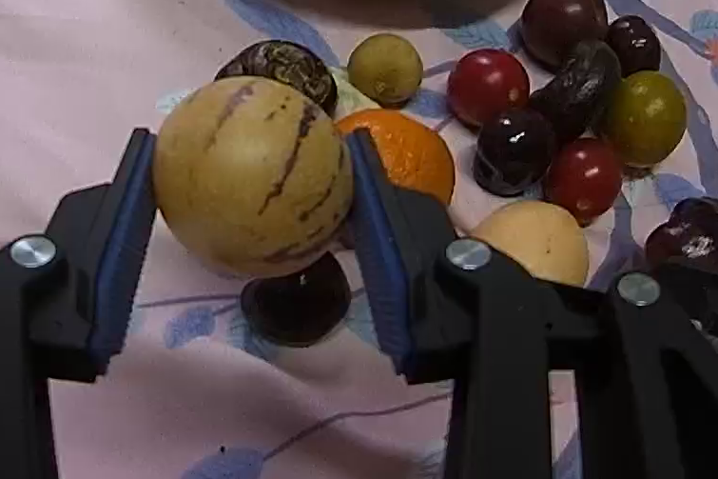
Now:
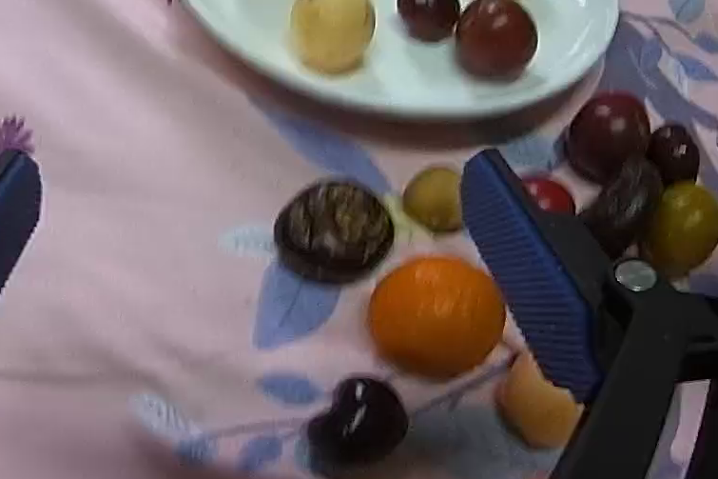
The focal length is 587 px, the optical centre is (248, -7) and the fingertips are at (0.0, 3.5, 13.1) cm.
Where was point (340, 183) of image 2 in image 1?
[281, 45]
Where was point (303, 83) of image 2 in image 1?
out of view
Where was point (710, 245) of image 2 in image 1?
[674, 137]
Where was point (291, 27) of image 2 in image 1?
out of view
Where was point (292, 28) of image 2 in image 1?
out of view
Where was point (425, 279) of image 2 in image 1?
[368, 128]
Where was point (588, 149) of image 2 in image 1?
[542, 35]
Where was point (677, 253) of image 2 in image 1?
[639, 140]
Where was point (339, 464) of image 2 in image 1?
[276, 342]
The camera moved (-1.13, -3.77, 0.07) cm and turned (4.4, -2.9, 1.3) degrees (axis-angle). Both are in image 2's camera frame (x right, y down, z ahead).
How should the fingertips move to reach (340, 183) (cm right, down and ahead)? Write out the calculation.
In image 1: (281, 45)
Lens distortion: too large to triangulate
Depth ≈ 21.1 cm
Right of the camera ≈ 3.5 cm
Down from the camera ≈ 7.2 cm
Offset = (right, down, depth) - fingertips = (3.5, 7.2, 21.1) - (0.0, 3.5, 13.1) = (3.5, 3.7, 8.0) cm
Between the fingers? no
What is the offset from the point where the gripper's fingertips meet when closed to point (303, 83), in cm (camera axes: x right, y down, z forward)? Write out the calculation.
In image 1: out of view, so can't triangulate
Depth ≈ 23.4 cm
Right of the camera = (x - centre x) × depth / focal length = (303 - 248) × 23.4 / 587 = 2.2 cm
Down from the camera = (y - centre y) × depth / focal length = (83 - (-7)) × 23.4 / 587 = 3.6 cm
Offset = (right, down, depth) - fingertips = (2.2, 3.6, 23.4) - (0.0, 3.5, 13.1) = (2.2, 0.1, 10.3) cm
Between the fingers? no
